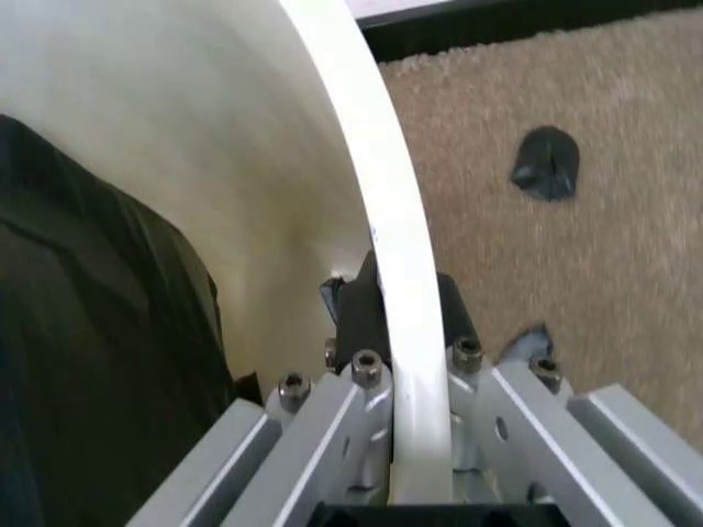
[request] Need depth of pixel [466, 150] from the camera. Measure in meters.
[reply] The depth is 0.392 metres.
[request] Need depth of pixel [655, 156] from the camera. Measure in meters.
[reply] The depth is 0.342 metres.
[request] Need depth of pixel [643, 109] from the camera. Measure in meters.
[reply] The depth is 0.352 metres.
[request] Need depth of pixel [488, 233] from the camera. Measure in meters.
[reply] The depth is 0.371 metres.
[request] Need depth of pixel [498, 79] from the camera. Measure in meters.
[reply] The depth is 0.396 metres.
[request] Need depth of pixel [531, 318] from the camera. Measure in meters.
[reply] The depth is 0.346 metres.
